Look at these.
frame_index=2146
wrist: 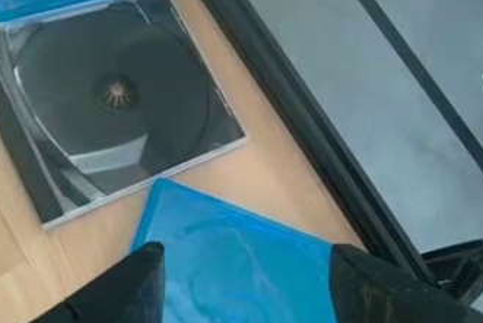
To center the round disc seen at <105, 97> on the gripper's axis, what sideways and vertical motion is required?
Approximately 7.1 cm left and 0.8 cm up.
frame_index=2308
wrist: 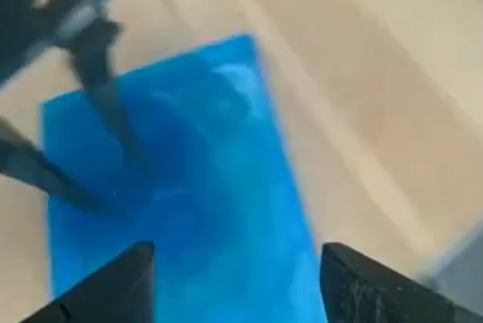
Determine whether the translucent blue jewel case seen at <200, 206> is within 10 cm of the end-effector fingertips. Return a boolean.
False
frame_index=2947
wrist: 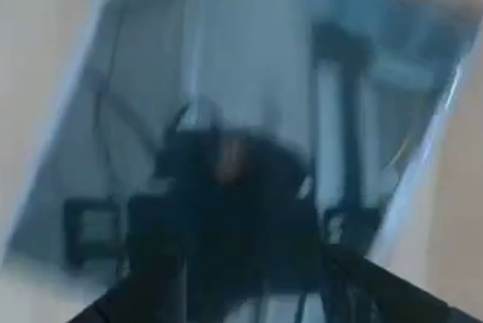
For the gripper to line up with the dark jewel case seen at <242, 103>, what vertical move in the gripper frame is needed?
Offset is 2.7 cm up.
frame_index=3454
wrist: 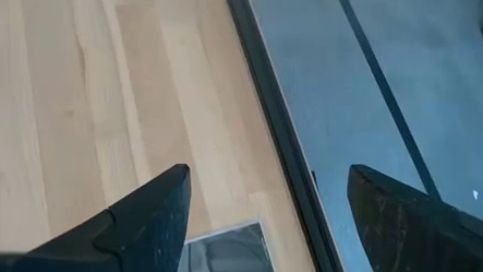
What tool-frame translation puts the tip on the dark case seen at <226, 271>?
To get to the dark case seen at <226, 271>: 1.7 cm left, 19.6 cm down and 17.3 cm forward.
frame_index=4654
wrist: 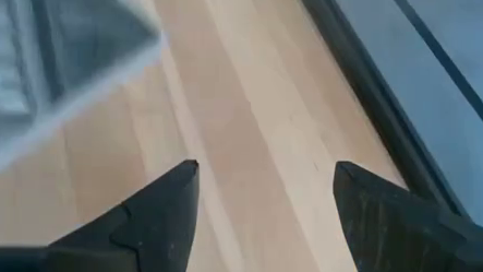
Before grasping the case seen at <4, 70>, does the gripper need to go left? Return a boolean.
True
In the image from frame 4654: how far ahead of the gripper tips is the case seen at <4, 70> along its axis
About 16.5 cm.
